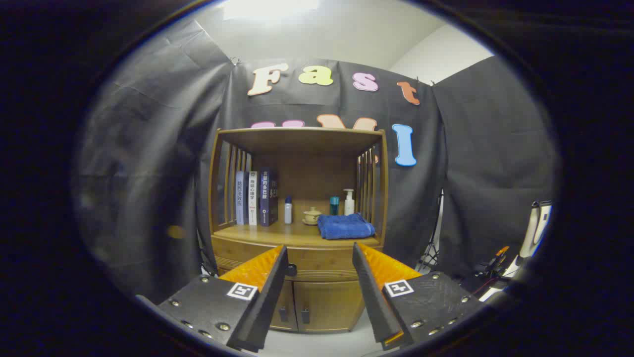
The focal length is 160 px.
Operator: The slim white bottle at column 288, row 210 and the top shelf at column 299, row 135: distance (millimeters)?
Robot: It's about 365 mm.
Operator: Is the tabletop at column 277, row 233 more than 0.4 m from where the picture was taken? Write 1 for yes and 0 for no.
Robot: 1
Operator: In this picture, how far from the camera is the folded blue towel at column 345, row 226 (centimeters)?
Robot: Close to 49.5 cm.
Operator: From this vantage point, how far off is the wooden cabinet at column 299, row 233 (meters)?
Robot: Estimated at 0.538 m.
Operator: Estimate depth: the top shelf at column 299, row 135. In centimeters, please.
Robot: It's 51.4 cm away.
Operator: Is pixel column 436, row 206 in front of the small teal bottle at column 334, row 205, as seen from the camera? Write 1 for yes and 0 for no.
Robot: 0
